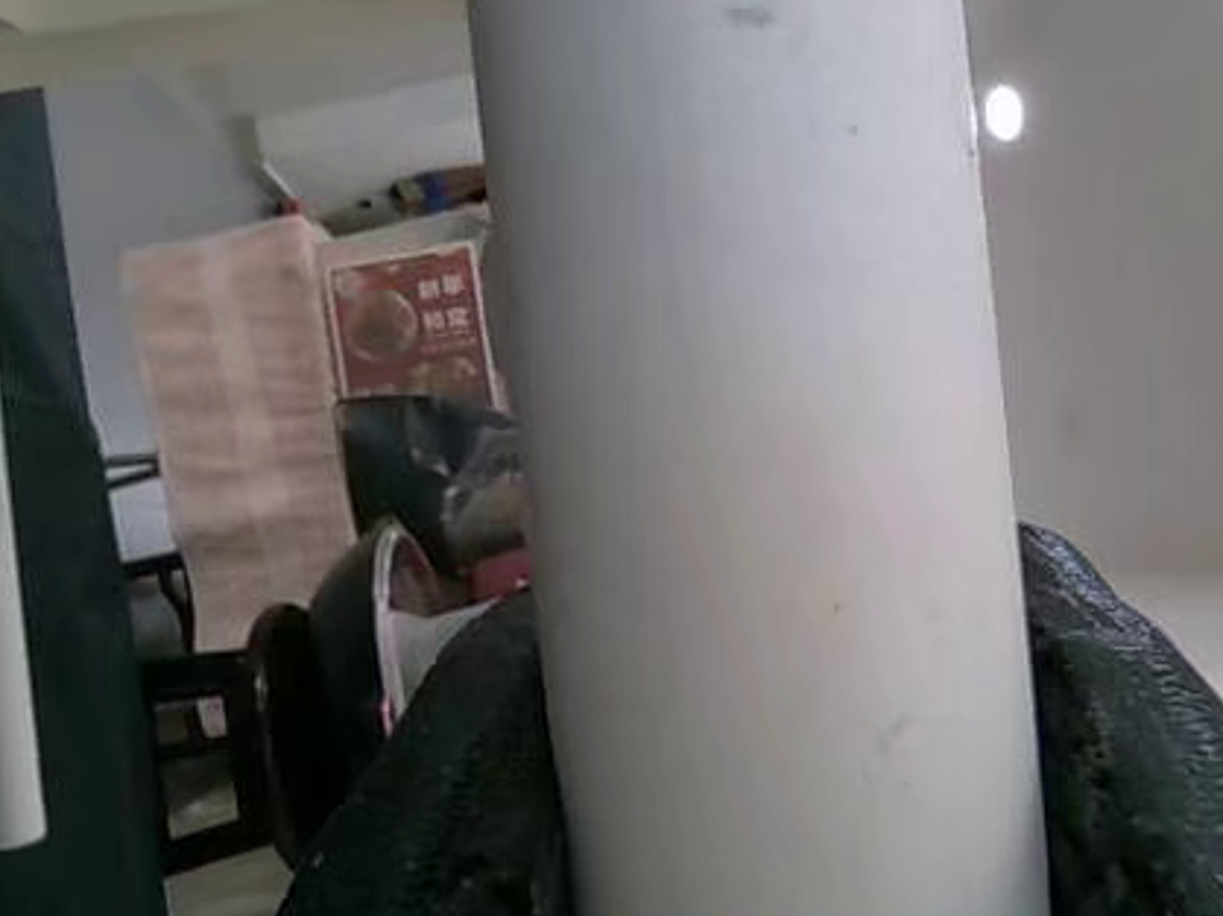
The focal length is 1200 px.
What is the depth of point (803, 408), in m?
0.063
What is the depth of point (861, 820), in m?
0.063
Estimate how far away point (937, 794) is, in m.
0.064
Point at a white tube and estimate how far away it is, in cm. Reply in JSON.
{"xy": [718, 10], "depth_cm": 6.1}
